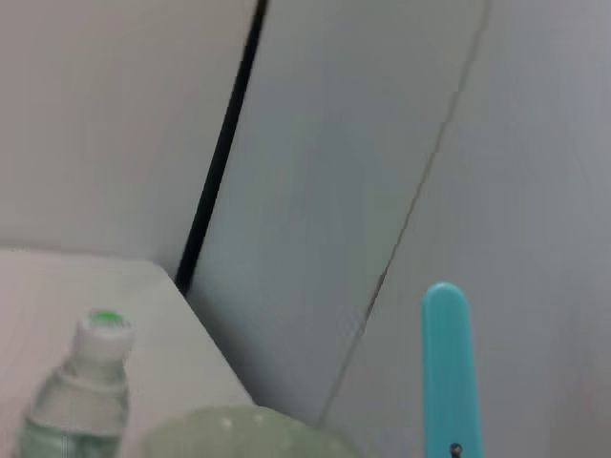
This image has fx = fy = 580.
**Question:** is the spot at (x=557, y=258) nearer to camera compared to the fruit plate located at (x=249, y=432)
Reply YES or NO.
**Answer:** YES

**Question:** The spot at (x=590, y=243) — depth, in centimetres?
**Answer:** 36.9 centimetres

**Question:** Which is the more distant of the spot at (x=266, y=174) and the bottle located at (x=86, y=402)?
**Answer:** The spot at (x=266, y=174)

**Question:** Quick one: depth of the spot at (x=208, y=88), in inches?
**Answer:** 30.9 inches

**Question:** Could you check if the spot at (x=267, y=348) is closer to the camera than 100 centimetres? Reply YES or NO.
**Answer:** YES

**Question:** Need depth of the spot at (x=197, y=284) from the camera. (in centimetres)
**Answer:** 86.2 centimetres

